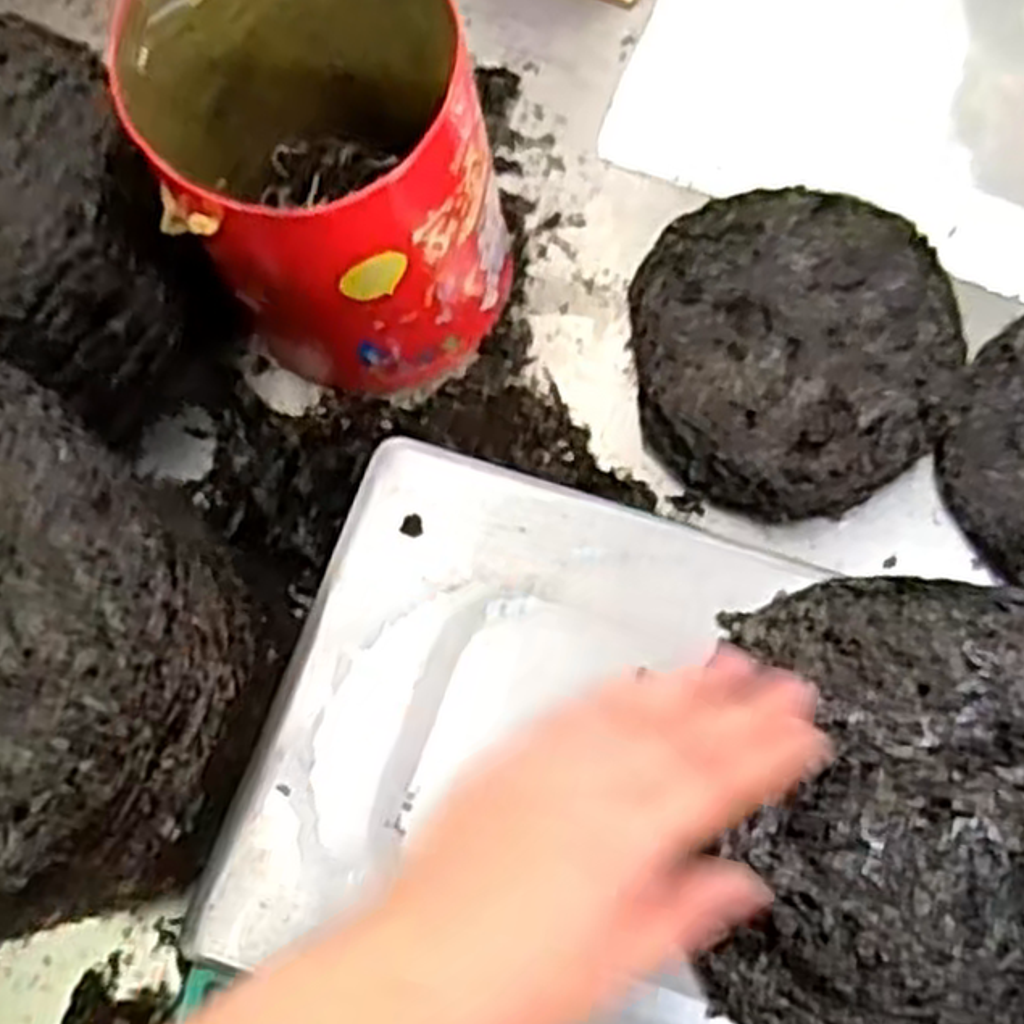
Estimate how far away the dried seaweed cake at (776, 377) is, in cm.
66.8
